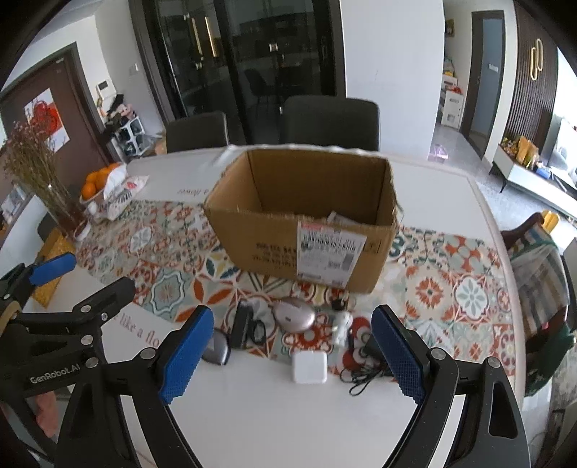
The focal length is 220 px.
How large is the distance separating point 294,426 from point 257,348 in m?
0.13

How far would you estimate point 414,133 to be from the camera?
1.17 m

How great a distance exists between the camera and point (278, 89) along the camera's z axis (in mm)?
1294

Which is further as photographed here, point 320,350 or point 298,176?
point 298,176

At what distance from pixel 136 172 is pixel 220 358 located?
2.957ft

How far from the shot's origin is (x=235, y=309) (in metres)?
0.34

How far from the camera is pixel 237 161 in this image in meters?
0.33

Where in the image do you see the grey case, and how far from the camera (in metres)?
(216,351), 0.275 metres

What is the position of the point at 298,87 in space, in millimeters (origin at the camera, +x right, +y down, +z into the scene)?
(43, -1113, 1249)

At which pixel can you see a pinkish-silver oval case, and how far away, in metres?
(294,314), 0.296 metres

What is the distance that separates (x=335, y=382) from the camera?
256 millimetres

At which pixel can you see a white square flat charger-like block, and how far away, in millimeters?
(309, 367), 249 millimeters

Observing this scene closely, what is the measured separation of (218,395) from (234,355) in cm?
6.9

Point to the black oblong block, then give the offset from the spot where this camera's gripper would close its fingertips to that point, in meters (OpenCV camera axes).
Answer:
(241, 324), offset (-0.073, 0.072, 0.167)

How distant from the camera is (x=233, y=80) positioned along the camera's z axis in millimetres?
1269

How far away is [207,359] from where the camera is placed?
27.1 centimetres

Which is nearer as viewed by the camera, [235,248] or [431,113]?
[235,248]

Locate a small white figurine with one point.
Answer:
(341, 326)

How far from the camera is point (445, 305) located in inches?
11.57

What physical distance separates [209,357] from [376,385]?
0.23 metres

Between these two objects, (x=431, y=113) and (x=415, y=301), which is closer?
(x=415, y=301)

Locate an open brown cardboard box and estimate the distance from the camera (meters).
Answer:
(307, 223), 0.232 meters

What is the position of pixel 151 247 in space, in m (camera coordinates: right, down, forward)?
(-0.336, -0.002, 0.455)
